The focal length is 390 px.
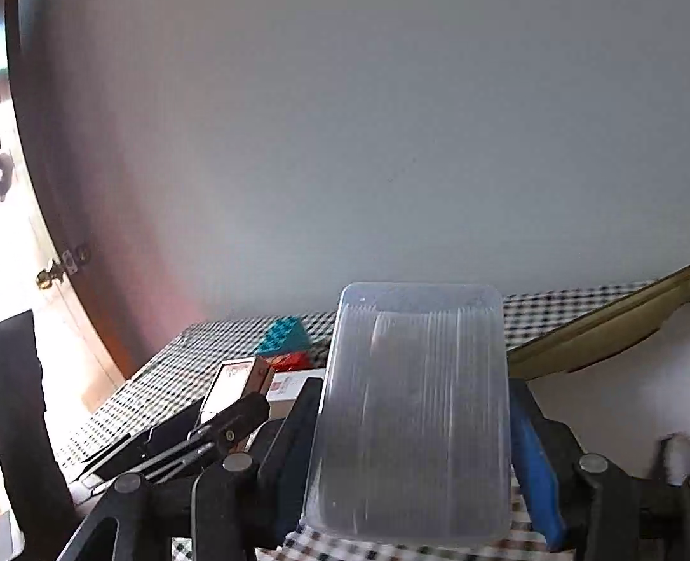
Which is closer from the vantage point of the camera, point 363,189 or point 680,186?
point 680,186

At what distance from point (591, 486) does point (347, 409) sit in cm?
6.8

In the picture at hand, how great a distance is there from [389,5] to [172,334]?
69.9cm

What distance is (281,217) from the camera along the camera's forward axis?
499 millimetres

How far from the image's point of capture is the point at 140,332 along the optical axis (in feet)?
2.776

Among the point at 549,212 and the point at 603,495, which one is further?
the point at 549,212

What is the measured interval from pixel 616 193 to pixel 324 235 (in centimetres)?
32.7

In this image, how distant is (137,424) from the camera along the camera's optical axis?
0.444 meters

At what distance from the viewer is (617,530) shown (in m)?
0.048

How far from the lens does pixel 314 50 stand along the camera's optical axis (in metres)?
0.378

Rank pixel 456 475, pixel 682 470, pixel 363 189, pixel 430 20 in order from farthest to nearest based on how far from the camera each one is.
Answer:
pixel 363 189 > pixel 430 20 > pixel 682 470 > pixel 456 475

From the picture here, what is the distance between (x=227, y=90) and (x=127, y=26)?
277 mm

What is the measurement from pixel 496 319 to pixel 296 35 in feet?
1.295

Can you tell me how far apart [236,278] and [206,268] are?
66mm

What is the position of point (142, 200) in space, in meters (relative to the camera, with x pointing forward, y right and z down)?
(0.627, -0.358, -0.135)

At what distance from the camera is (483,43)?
30.5 centimetres

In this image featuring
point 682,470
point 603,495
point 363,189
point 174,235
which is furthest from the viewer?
point 174,235

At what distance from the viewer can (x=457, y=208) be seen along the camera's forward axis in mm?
393

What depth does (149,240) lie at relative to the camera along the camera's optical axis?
2.179 feet

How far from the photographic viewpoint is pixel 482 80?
12.69 inches

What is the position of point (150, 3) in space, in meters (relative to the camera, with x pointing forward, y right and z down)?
(0.444, -0.314, -0.405)

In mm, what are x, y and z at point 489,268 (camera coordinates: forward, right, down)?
(407, 153, -13)

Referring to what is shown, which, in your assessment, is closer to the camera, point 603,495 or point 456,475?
point 603,495
